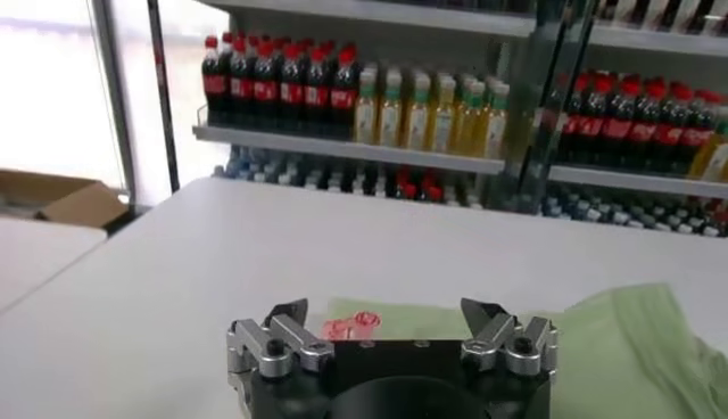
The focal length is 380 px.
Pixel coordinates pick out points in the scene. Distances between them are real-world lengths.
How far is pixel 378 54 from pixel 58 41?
147.6cm

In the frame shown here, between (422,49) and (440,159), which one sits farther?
(422,49)

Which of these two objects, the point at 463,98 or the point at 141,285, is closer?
the point at 141,285

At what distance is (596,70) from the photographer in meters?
1.226

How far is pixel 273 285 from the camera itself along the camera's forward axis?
0.362 m

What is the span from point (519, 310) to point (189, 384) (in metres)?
0.293

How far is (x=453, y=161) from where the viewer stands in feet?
3.420

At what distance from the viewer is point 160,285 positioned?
345 millimetres

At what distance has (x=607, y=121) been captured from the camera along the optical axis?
1.011 metres

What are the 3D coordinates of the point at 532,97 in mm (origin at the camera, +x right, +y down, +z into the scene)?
(420, -293, 929)

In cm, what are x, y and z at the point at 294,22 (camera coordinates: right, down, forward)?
(-23.2, -63.9, 123.8)

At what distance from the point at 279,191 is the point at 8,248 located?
297mm

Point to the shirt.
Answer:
(620, 341)

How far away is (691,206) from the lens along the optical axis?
48.80 inches

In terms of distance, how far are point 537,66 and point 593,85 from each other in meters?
0.222

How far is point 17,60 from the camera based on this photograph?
5.580ft

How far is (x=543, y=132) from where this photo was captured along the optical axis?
0.912 meters

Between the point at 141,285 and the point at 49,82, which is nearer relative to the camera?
the point at 141,285
